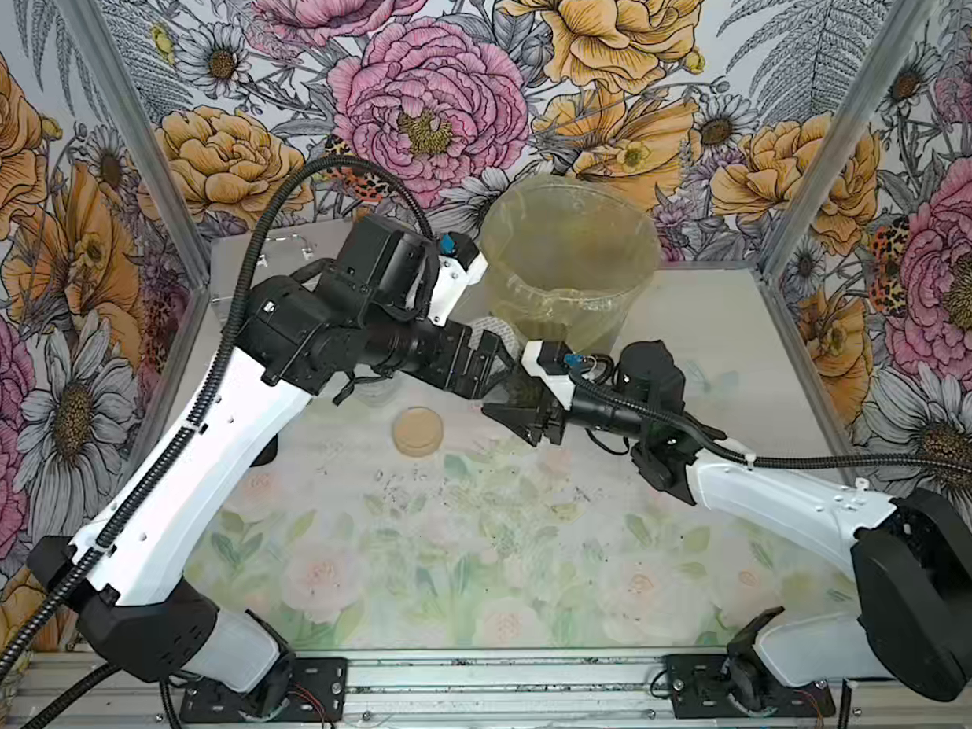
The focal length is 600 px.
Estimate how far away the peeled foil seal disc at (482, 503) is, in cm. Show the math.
Opposite edges: (462, 523), (502, 483)
True size ≈ 8.6 cm
Size in the image = sqrt((502 - 462)^2 + (523 - 483)^2) = 57 px
Depth = focal length * true size / size in the image = 600 * 8.6 / 57 = 90.5 cm
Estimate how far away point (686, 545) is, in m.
0.876
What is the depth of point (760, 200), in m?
1.155
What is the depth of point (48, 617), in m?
0.373
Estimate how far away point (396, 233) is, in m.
0.475
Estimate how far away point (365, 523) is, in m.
0.895
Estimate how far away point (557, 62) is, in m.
0.950
